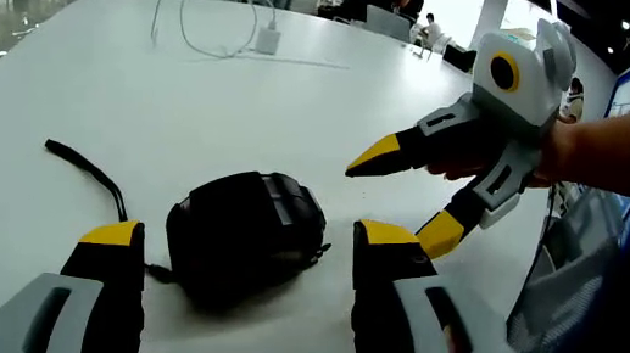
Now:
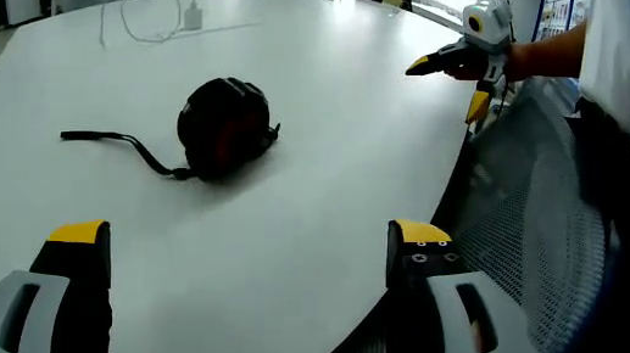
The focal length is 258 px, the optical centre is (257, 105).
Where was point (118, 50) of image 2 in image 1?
[168, 53]
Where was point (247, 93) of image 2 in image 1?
[294, 220]
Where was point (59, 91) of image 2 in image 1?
[78, 82]
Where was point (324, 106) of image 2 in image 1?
[394, 210]
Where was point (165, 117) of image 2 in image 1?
[179, 168]
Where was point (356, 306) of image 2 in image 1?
out of view
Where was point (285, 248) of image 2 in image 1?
out of view
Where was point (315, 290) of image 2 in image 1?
out of view
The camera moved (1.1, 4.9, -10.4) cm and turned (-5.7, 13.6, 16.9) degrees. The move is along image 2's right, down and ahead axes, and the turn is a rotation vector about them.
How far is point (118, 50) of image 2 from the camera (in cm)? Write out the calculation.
In image 1: (168, 53)
Lens distortion: too large to triangulate
Depth by eye: about 48.4 cm
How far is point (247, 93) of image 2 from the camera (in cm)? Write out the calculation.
In image 1: (294, 220)
Lens distortion: too large to triangulate
Depth by eye: about 21.9 cm
